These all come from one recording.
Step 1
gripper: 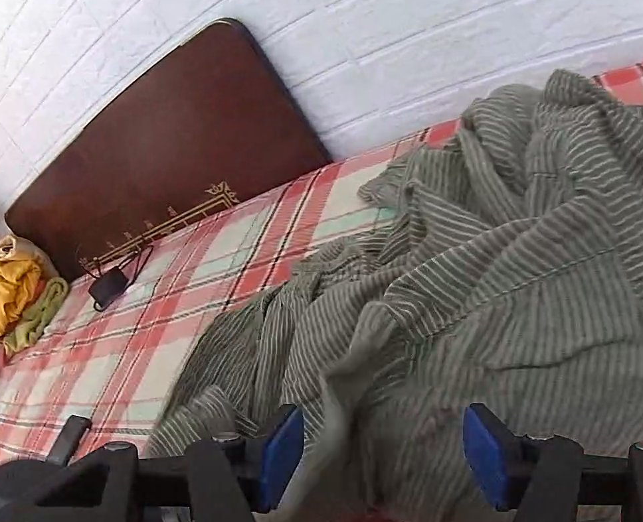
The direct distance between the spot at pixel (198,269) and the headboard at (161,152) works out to twenty-two centimetres.
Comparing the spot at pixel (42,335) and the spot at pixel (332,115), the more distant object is the spot at pixel (42,335).
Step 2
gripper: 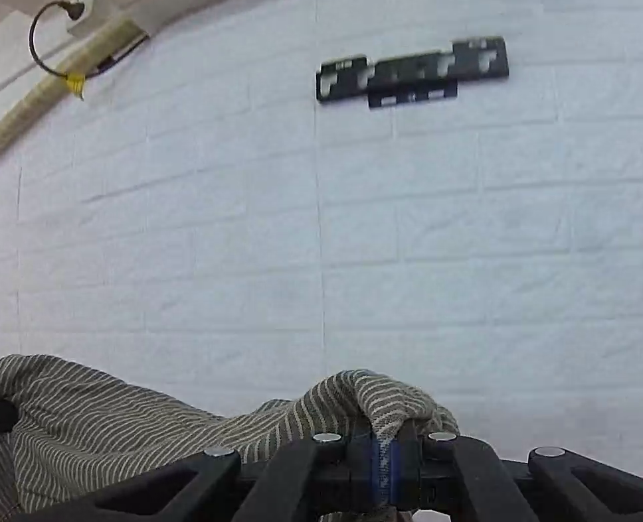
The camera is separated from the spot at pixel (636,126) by forty-six centimetres.
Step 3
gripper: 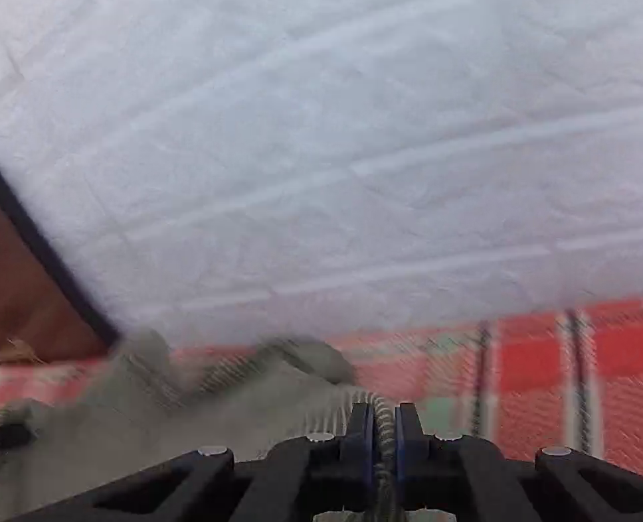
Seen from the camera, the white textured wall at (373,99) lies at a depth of twenty-four centimetres.
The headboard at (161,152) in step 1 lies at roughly seventy-three centimetres from the camera.
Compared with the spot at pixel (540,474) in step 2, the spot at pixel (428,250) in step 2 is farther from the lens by forty-eight centimetres.
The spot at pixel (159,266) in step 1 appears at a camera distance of seventy-five centimetres.
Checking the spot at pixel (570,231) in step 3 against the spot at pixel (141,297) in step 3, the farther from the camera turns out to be the spot at pixel (141,297) in step 3.
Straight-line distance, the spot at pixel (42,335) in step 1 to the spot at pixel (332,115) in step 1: seventy-seven centimetres.
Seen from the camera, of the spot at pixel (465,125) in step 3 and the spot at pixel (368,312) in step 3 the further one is the spot at pixel (368,312) in step 3.
